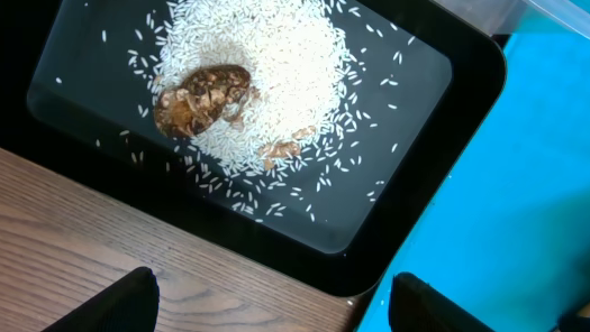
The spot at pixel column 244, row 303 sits 288 mm from the camera.
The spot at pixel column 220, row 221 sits 253 mm from the camera.
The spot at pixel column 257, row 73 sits 234 mm from the camera.
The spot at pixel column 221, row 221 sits 254 mm from the camera.
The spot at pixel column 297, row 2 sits 229 mm from the camera.
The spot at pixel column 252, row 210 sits 264 mm from the camera.
